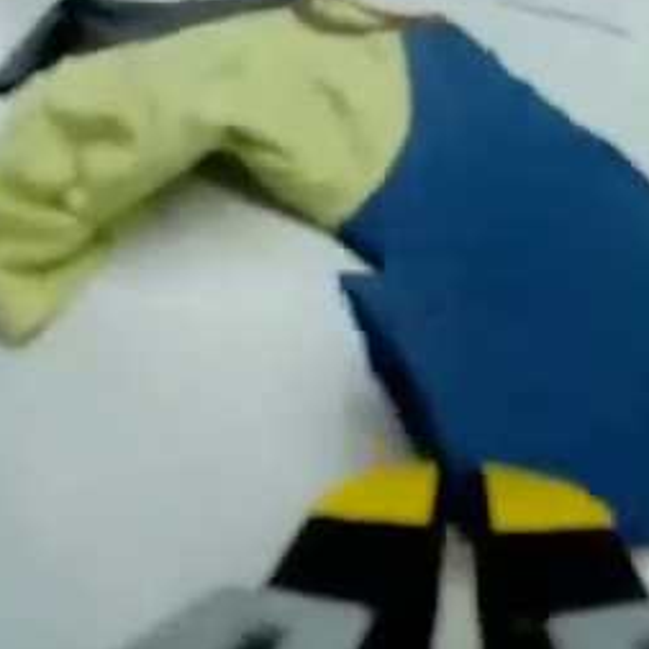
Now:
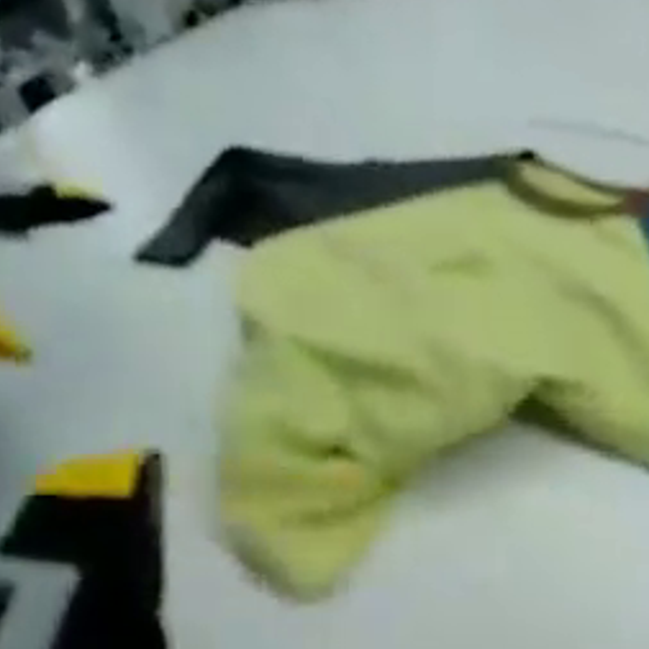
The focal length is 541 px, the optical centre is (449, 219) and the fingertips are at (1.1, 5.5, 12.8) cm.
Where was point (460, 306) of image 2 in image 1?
[208, 91]
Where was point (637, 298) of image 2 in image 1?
[373, 95]
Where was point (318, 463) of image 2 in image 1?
[34, 209]
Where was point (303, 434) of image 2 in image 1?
[24, 179]
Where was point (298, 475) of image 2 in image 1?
[16, 220]
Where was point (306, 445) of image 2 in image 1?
[27, 191]
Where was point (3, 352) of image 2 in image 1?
out of view
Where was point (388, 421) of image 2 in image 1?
[96, 169]
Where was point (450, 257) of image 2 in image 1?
[219, 63]
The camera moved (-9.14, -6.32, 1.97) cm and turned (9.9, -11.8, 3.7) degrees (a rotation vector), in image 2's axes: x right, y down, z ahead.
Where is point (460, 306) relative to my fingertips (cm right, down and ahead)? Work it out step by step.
Match in image 1: (208, 91)
Lens distortion: too large to triangulate
Depth ≈ 31.5 cm
Right of the camera = (x − centre x) × depth / focal length = (460 − 449) × 31.5 / 541 = 0.6 cm
Down from the camera = (y − centre y) × depth / focal length = (306 − 219) × 31.5 / 541 = 5.1 cm
From the fingertips = (right, down, depth) − fingertips = (0.6, 5.1, 31.5) − (1.1, 5.5, 12.8) = (-0.5, -0.4, 18.7) cm
Would closing now pinch that exact spot? no
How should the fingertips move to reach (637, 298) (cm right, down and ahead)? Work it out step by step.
Match in image 1: (373, 95)
Lens distortion: too large to triangulate
Depth ≈ 29.7 cm
Right of the camera ≈ 10.9 cm
Down from the camera ≈ 4.6 cm
From the fingertips = (right, down, depth) − fingertips = (10.9, 4.6, 29.7) − (1.1, 5.5, 12.8) = (9.8, -0.9, 16.9) cm
Would closing now pinch that exact spot? no
